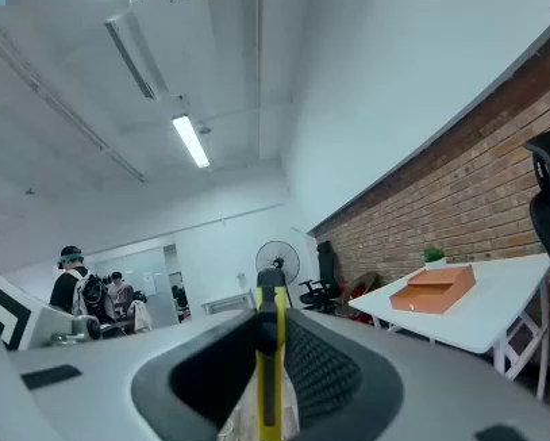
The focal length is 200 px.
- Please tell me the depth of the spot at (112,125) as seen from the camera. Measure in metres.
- about 2.32 m
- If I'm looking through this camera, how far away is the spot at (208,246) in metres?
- about 3.73 m
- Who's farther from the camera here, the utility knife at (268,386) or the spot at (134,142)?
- the spot at (134,142)
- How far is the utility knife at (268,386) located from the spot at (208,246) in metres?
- about 3.85 m
